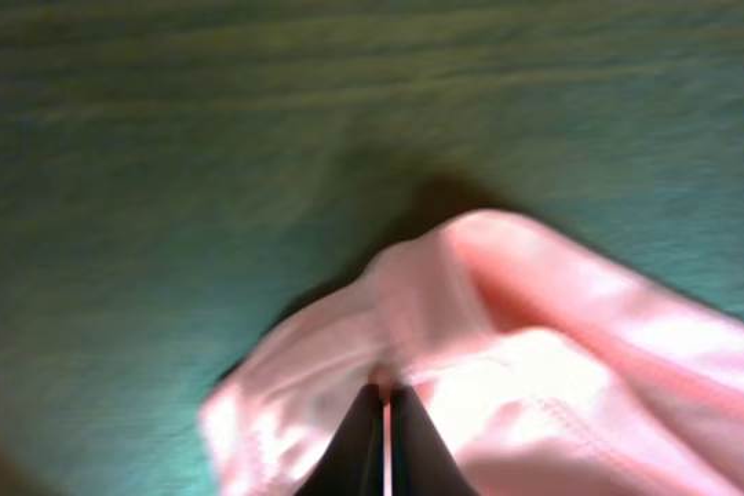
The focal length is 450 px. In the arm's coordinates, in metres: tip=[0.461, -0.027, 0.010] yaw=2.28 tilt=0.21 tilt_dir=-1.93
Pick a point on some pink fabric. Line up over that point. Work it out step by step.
Pink fabric: pixel (600, 387)
Where the gripper would land: (390, 384)
Gap right in the picture ~ 0.050 m
Gap up in the picture ~ 0.000 m
Picture right, in the arm's axes = (cos(yaw), sin(yaw)) = (cos(2.28), sin(2.28)) = (-0.651, 0.759)
Picture up, in the arm's axes = (-sin(yaw), cos(yaw)) = (-0.759, -0.651)
Move = gap right * picture right + gap up * picture up = 0.050 * (-0.651, 0.759) + 0.000 * (-0.759, -0.651) = (-0.033, 0.038) m
Goal = tip + move = (0.461, -0.027) + (-0.033, 0.038) = (0.428, 0.011) m
Distance to move = sqrt((-0.033)**2 + 0.038**2) = 0.050 m
Lined up to begin with (within 0.02 m)? 0.050 >= 0.02, so no
